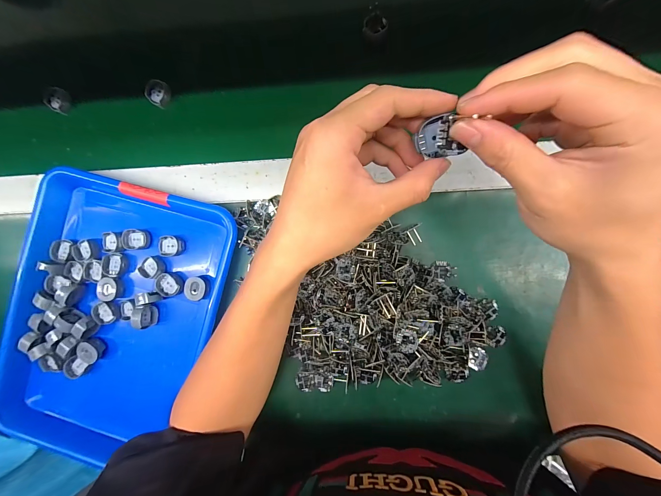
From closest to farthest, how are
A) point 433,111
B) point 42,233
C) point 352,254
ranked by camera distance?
1. point 433,111
2. point 352,254
3. point 42,233

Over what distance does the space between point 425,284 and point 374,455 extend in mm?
180

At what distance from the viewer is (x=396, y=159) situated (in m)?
0.196

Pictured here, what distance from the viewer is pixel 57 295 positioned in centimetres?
32.8

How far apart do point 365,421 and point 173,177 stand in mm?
378

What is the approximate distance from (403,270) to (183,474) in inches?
9.97

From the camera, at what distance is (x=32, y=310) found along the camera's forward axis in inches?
13.17

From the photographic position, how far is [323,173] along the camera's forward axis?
0.491ft

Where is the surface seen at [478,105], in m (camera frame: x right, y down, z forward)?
(0.074, -0.071, 0.138)

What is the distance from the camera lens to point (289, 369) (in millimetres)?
334

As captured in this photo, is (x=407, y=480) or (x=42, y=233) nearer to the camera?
(x=407, y=480)

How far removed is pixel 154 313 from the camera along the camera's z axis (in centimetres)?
34.4

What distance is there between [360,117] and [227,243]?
225mm

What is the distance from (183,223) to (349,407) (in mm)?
299

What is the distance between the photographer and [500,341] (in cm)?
30.9

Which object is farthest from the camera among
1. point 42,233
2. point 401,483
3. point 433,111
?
point 42,233

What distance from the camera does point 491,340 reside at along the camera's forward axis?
1.016 ft

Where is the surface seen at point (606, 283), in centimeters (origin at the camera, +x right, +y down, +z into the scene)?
(15.8, 2.0, 15.9)

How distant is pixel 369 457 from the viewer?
0.275m

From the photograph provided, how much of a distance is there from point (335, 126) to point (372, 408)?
0.318 m

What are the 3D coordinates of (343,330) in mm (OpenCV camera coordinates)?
(14, 89, 300)

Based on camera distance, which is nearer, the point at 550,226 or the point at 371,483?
the point at 550,226

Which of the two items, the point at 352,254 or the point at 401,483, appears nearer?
the point at 401,483
